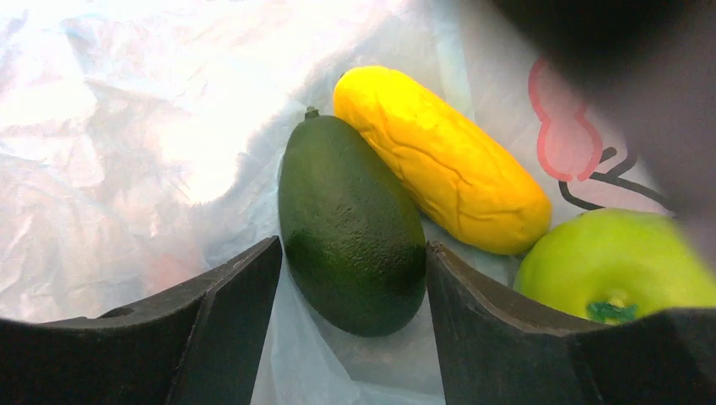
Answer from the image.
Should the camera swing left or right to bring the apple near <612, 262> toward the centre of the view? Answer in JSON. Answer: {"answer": "right"}
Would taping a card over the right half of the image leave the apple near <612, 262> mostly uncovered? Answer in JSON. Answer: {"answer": "no"}
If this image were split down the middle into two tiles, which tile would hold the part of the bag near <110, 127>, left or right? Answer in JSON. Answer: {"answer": "left"}
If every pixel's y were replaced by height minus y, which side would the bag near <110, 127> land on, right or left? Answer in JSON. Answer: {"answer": "left"}
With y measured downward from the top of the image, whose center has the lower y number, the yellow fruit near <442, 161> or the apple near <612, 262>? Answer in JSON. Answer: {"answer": "the yellow fruit"}
